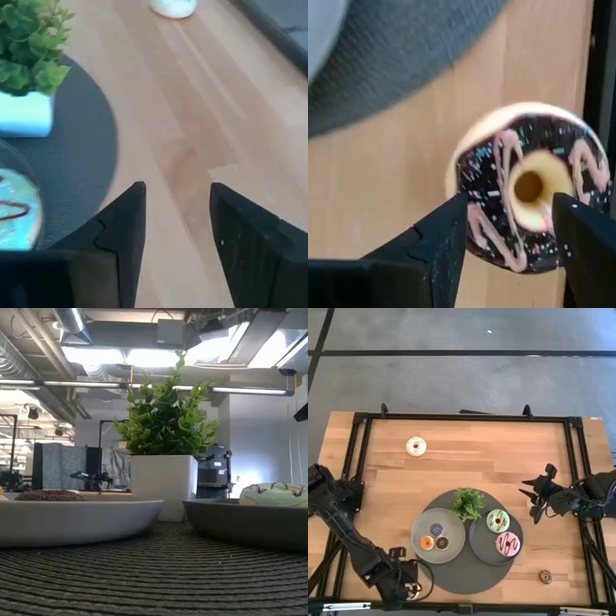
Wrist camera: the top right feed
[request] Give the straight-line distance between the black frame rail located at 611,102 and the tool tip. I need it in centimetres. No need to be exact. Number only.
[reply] 9
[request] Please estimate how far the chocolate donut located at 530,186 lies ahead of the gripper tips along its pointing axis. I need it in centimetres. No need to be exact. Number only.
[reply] 2
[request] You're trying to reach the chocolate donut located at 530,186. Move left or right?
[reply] right
